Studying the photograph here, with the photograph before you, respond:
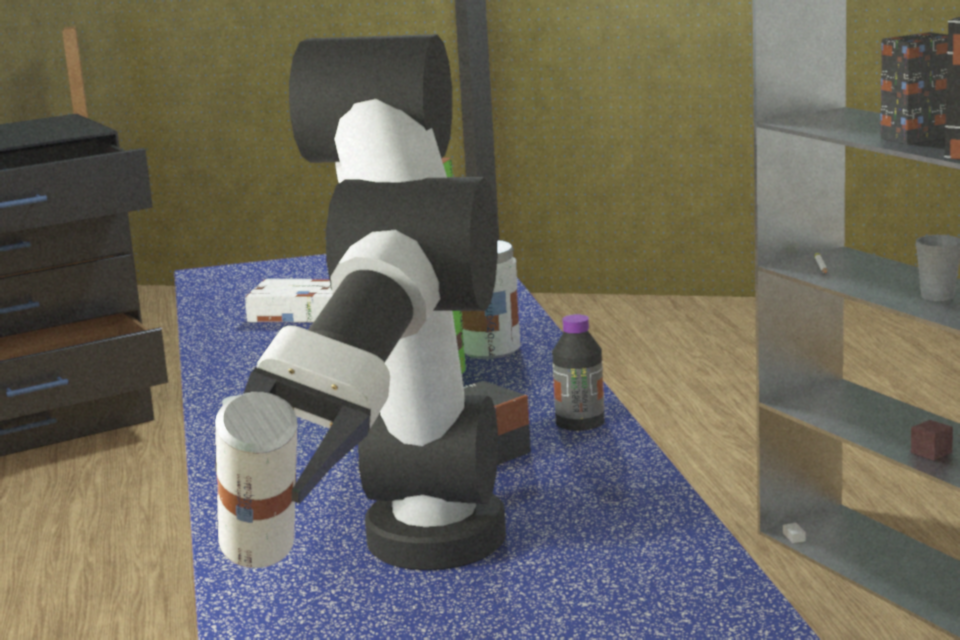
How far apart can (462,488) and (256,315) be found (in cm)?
89.9

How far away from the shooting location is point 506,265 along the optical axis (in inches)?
83.01

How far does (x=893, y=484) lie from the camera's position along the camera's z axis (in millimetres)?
3186

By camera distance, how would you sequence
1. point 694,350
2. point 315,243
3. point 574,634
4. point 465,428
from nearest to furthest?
1. point 574,634
2. point 465,428
3. point 694,350
4. point 315,243

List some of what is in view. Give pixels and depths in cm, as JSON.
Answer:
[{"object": "bottle", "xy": [578, 377], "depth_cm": 185.3}]

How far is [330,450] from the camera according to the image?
1.12 metres

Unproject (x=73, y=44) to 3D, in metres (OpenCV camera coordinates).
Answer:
(-1.136, -0.770, 4.499)

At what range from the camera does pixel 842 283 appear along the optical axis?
271.9cm

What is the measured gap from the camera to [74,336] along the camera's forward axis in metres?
3.80

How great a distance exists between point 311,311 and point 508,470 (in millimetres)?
656

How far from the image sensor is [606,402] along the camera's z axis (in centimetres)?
195.7

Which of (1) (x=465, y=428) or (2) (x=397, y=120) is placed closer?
(2) (x=397, y=120)

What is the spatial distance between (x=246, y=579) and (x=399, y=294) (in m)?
0.46

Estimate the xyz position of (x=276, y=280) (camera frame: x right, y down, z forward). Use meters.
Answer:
(-0.307, -0.060, 2.428)

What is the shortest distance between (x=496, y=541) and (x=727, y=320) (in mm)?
2761

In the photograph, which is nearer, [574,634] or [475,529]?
[574,634]

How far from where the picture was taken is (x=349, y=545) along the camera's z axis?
1614 mm

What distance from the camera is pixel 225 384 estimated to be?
2105 millimetres
